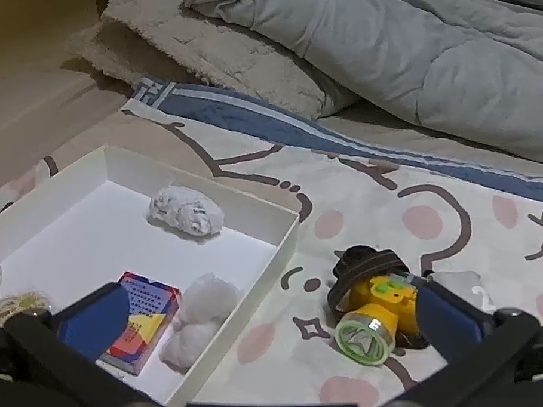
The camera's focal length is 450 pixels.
If we want the white cotton puff and the yellow headlamp less likely to touch, which way should the white cotton puff be nudged sideways in the picture, left or right?
Answer: Left
Would a hand coming straight in from the left edge of the frame pass the yellow headlamp's horizontal position before reaching the white cotton puff's?
Answer: No
Suppose a haze effect is added that grows stronger toward the top of the picture; which of the yellow headlamp or the crumpled white wad looks hazier?
Answer: The crumpled white wad
